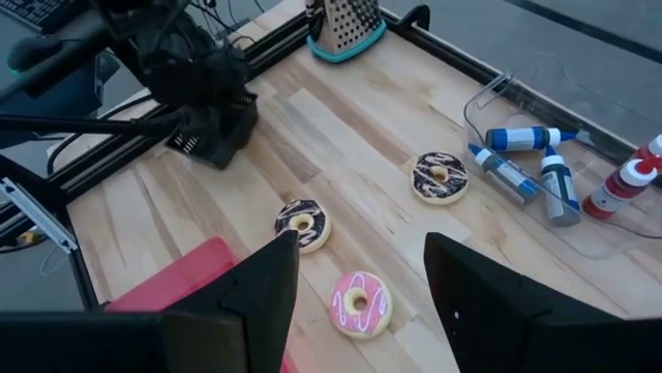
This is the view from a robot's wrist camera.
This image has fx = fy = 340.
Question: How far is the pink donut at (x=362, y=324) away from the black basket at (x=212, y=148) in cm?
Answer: 38.2 centimetres

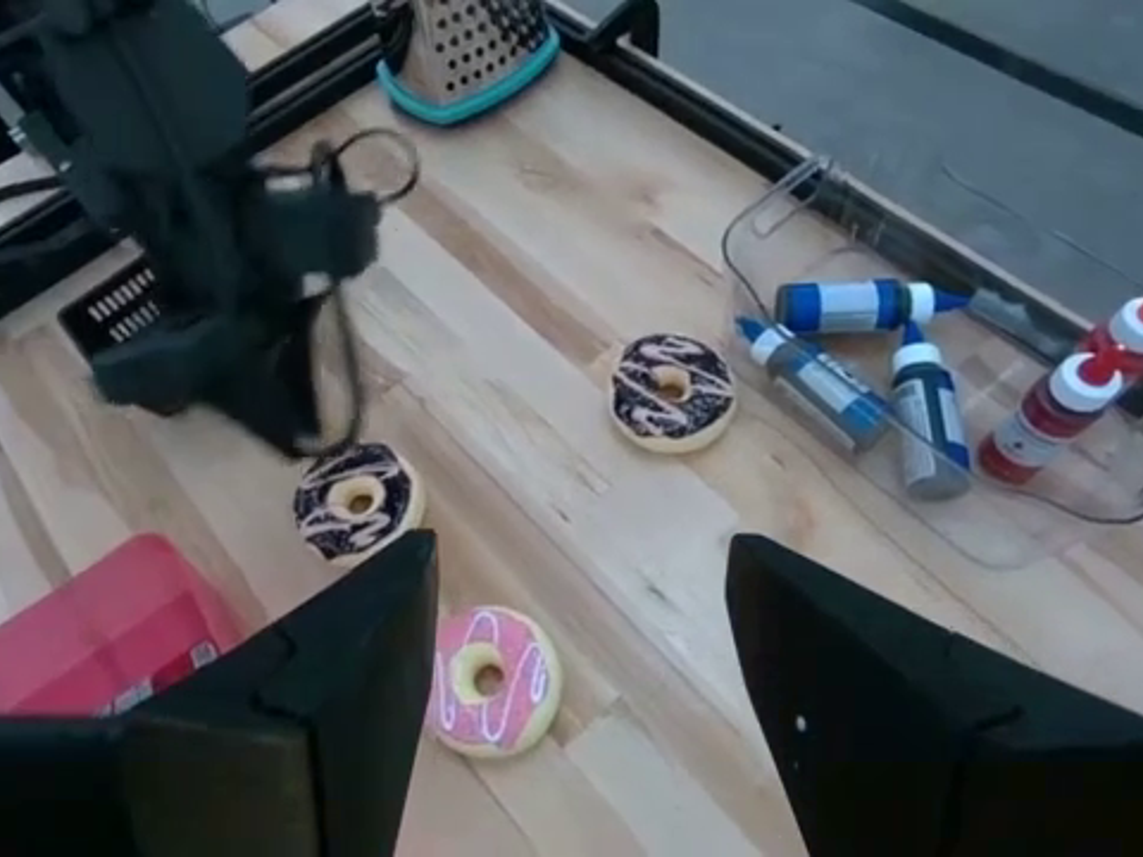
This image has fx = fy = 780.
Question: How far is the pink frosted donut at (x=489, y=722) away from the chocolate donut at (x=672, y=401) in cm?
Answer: 22.5 centimetres

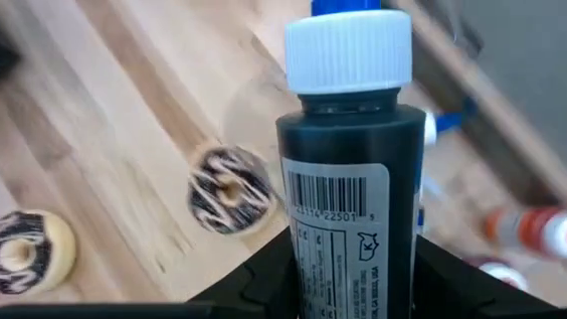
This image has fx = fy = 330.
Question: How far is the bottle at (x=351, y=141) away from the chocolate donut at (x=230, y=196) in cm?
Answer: 23.8 centimetres

